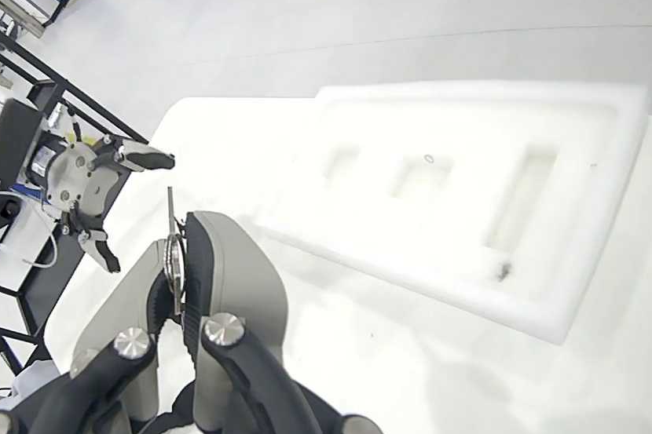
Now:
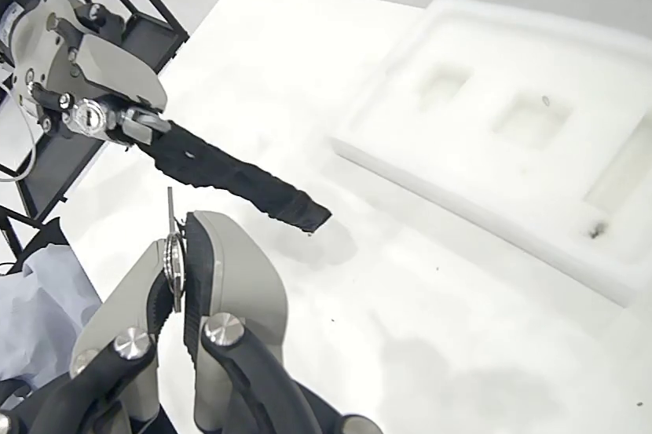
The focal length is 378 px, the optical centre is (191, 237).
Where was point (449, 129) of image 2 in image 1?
[352, 200]
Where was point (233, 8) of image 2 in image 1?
[174, 124]
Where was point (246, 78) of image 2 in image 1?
[189, 182]
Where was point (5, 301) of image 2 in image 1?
out of view
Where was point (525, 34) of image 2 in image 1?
[400, 104]
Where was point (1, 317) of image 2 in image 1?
out of view
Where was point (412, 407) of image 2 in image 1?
out of view
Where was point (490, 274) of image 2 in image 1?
[420, 332]
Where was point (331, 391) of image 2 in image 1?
out of view
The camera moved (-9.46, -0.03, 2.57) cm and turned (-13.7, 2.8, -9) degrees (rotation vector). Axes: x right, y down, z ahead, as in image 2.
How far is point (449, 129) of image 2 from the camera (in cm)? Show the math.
In image 1: (352, 200)
Lens distortion: too large to triangulate
Estimated depth ~ 36.8 cm
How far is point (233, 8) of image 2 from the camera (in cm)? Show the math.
In image 1: (174, 124)
Lens distortion: small
Corrected for the turn = (174, 124) rotated by (13.7, -2.8, 9) degrees = (180, 13)
Disparity in x = 180 - 233 = -53 px
Pixels from centre = 180 - 191 = -11 px
Depth = (focal length * move right - pixels from centre * move ahead) / disparity = (378 * (-9.46) - (-11) * 2.57) / (-53) = (-3575.88 - (-28.27)) / (-53) = -3547.61 / (-53) = 66.9 cm
